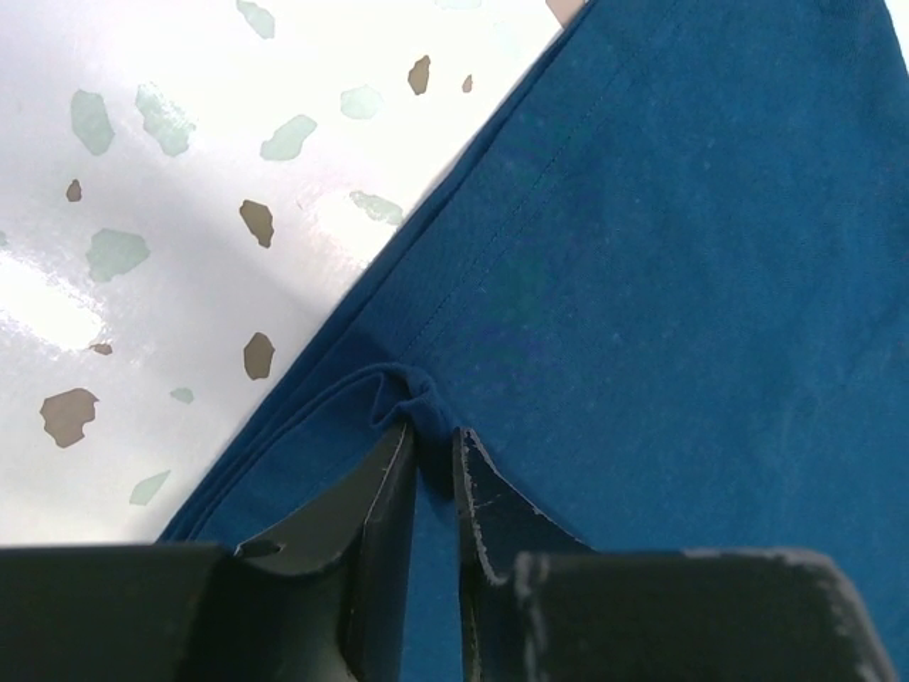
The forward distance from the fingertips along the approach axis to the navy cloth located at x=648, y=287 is 67 millimetres.
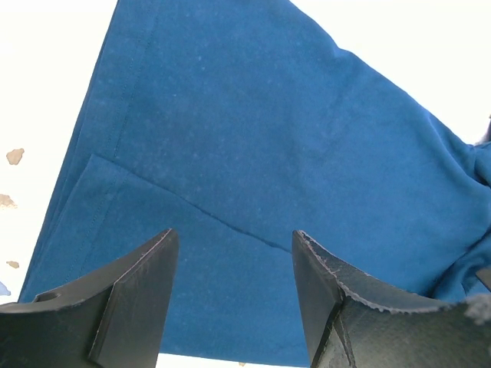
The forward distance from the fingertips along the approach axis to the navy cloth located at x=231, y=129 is 116 millimetres.
